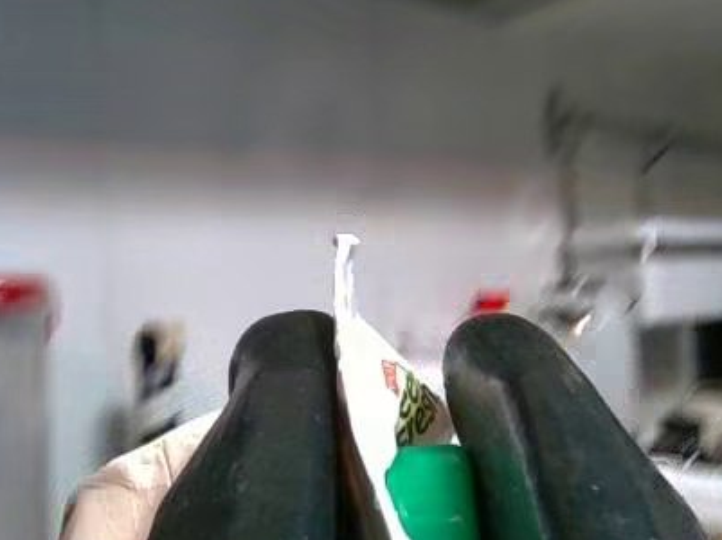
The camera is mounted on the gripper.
(1) Can you see whether the surface at (252, 463) or the surface at (411, 18) is farther from the camera?
Solution: The surface at (411, 18)
(2) Can you see whether the surface at (456, 375) or the surface at (652, 479) is farther from the camera?
Solution: The surface at (456, 375)
(3) Can you see whether the surface at (166, 359) or the surface at (625, 477) is farther from the camera?
Solution: The surface at (166, 359)
(4) How far does the surface at (476, 229) lie from the point of view of this shot (cm)?
Solution: Approximately 86.3 cm
(5) What's the distance between the surface at (625, 477) and the surface at (166, 359) (cm)?
Solution: Approximately 48.3 cm
